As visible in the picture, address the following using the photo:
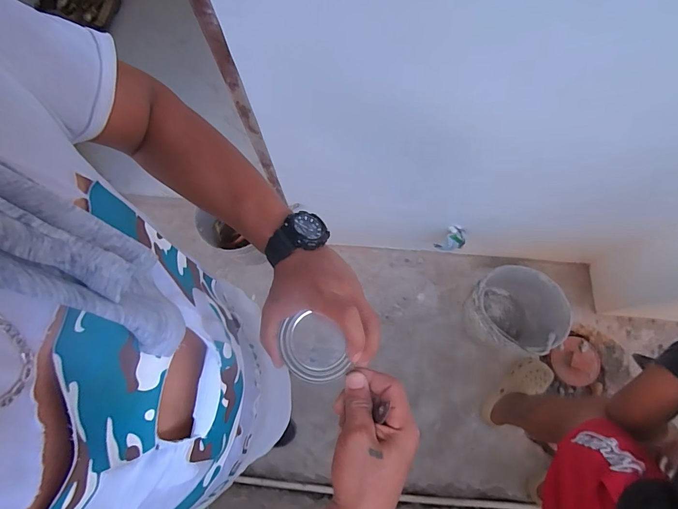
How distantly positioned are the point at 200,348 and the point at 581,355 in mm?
1508

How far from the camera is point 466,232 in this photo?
121.4 centimetres

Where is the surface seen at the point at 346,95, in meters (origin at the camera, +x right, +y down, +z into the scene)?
(0.014, -0.298, 0.693)

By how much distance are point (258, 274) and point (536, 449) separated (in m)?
1.200

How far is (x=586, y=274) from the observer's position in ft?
4.996

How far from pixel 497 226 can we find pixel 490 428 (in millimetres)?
732

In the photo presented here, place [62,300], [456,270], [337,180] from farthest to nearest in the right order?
[456,270], [337,180], [62,300]

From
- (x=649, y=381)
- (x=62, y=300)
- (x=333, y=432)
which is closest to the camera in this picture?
(x=62, y=300)

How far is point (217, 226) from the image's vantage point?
139.4 centimetres

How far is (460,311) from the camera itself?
4.636 feet

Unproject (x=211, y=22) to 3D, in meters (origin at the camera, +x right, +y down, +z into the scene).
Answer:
(-0.190, -0.344, 0.548)

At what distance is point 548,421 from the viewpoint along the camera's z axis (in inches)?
36.14

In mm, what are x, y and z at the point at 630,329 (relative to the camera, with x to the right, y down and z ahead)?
(1090, 281, 1382)

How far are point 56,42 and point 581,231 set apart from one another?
1313 millimetres

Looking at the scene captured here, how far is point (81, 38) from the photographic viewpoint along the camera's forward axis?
29.3cm

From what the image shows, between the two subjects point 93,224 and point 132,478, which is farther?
point 132,478

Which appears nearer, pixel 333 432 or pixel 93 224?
pixel 93 224

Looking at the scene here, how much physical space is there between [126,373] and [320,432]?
1.180 metres

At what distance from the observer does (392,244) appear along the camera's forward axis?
4.741 ft

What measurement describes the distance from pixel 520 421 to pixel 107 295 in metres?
1.178

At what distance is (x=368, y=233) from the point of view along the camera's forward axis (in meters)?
1.335

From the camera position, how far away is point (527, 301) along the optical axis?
1.291 m

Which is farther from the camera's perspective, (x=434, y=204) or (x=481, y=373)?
(x=481, y=373)
